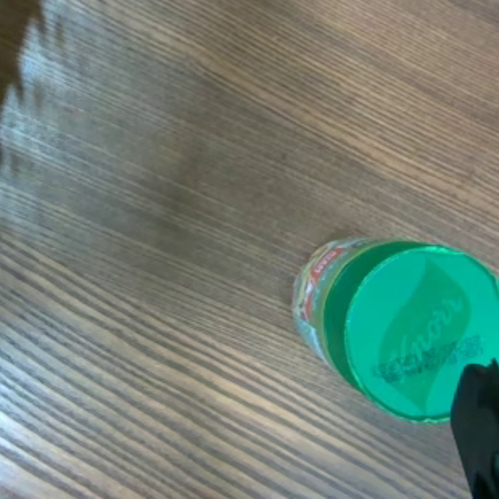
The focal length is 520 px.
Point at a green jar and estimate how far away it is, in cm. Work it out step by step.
Position in the image: (403, 308)
Edges: (348, 382), (462, 253)
Size in the image = sqrt((462 - 348)**2 + (382 - 253)**2) = 172 px
Actual size ~ 6.4 cm
Depth = focal length * actual size / size in the image = 520 * 6.4 / 172 = 19.3 cm
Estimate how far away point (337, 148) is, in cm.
27.8
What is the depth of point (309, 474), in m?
0.273
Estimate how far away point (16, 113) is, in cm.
27.2
